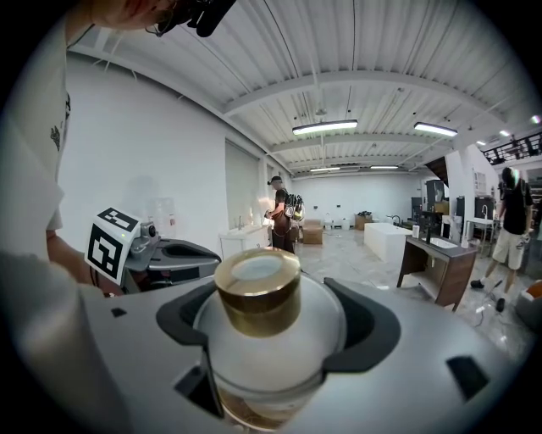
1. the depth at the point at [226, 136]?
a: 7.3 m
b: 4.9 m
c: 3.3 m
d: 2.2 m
d
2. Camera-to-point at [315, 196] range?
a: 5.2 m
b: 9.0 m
a
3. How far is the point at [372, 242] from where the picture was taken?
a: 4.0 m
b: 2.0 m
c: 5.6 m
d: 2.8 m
d
